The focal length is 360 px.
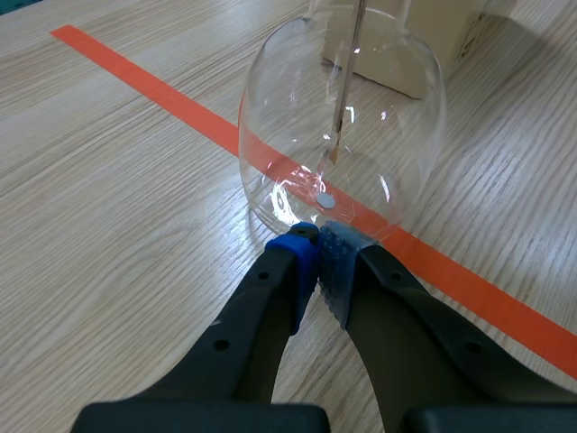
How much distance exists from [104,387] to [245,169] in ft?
0.415

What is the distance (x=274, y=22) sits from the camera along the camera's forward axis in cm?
31.9

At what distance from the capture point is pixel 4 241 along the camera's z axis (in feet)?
0.607

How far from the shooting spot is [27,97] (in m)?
0.253

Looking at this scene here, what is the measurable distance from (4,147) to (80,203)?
0.077 meters

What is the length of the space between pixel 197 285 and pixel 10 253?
3.98 inches

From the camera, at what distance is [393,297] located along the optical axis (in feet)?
0.275

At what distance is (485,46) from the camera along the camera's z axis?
303 mm

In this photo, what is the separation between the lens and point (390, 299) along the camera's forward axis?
0.085 meters

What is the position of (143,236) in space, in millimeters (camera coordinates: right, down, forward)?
(-79, 7, 188)

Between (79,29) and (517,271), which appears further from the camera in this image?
(79,29)

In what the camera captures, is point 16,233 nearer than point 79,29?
Yes

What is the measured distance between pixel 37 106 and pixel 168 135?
102 mm

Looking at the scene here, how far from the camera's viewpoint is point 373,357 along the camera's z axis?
0.312ft

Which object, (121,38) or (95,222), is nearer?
(95,222)

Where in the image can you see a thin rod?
(344, 86)

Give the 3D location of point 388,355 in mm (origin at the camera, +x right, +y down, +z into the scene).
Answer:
(24, 32, 87)

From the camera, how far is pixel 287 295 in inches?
3.79
